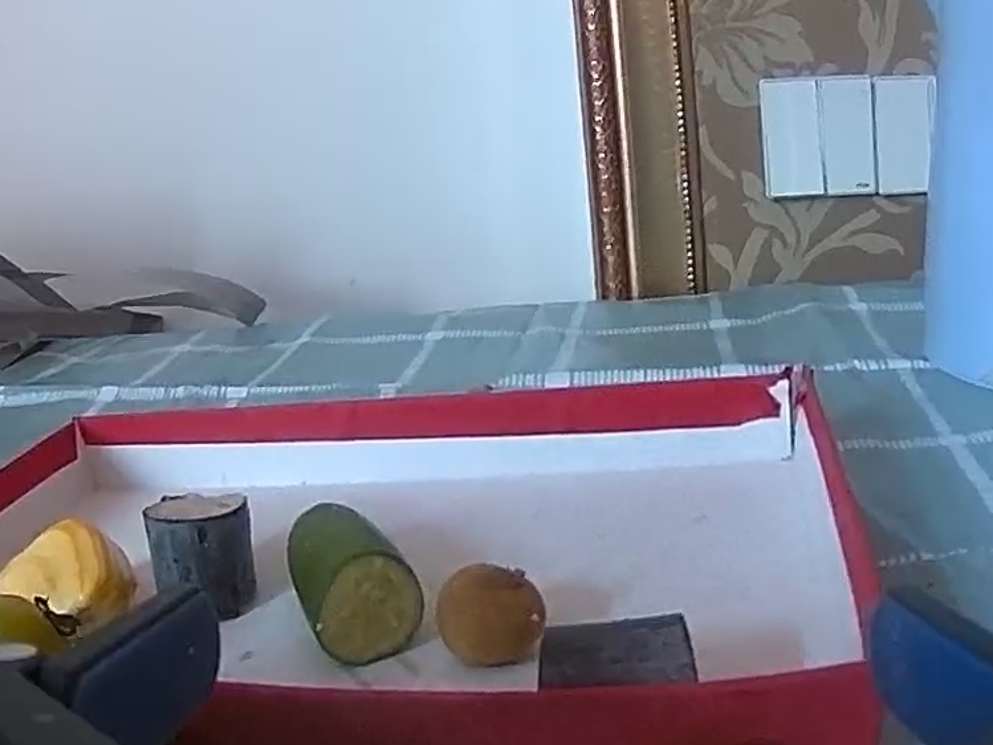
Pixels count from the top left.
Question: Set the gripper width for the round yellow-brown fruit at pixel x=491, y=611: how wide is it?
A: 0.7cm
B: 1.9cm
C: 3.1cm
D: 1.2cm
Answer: C

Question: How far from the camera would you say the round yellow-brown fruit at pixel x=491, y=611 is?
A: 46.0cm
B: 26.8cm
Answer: B

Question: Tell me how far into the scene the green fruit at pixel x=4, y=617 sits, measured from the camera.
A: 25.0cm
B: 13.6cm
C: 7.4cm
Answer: A

